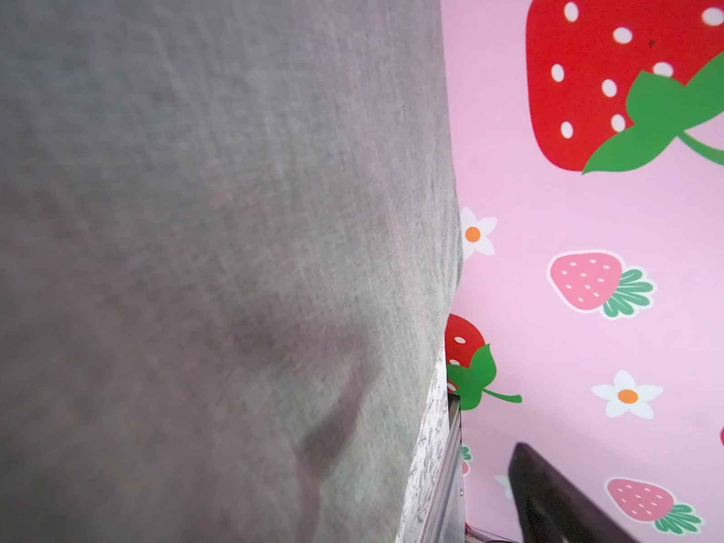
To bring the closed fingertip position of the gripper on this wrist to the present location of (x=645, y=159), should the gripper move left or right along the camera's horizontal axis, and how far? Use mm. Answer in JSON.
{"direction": "right", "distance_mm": 260}

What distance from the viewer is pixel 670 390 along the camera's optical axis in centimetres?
32.1

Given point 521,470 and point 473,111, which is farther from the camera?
point 473,111

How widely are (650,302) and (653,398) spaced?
4.39 inches

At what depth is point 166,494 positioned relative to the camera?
0.070 meters

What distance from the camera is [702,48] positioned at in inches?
9.50

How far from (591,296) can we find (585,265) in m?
0.034

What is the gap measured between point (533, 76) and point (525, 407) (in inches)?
14.91

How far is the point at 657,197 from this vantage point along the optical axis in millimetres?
279

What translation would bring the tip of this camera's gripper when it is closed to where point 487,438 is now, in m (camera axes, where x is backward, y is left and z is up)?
(-0.364, -0.193, -0.190)

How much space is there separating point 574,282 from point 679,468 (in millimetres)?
245

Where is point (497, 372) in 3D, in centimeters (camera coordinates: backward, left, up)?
(-41.5, -18.9, -13.3)

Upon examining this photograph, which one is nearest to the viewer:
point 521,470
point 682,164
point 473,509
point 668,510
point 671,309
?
point 521,470

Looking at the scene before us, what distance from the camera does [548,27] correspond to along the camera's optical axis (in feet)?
0.932

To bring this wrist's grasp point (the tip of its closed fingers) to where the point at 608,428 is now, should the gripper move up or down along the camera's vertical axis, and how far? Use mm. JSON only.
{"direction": "down", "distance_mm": 131}

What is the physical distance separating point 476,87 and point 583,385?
1.160 ft

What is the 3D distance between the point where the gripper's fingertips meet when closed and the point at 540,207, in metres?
0.327

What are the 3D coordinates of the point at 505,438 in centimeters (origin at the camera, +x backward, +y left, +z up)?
(-44.2, -21.6, -23.5)

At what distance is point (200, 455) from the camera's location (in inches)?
3.46

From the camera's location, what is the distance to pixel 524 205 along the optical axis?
33.7cm

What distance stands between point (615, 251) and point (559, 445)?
0.263 m

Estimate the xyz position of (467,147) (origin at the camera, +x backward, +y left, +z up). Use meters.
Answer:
(-0.347, -0.120, 0.132)

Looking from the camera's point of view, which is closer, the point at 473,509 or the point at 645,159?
the point at 645,159

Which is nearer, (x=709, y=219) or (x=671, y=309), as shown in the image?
(x=709, y=219)

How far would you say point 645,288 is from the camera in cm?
30.4

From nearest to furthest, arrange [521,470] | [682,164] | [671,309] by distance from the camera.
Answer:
[521,470], [682,164], [671,309]

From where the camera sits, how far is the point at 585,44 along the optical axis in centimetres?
27.5
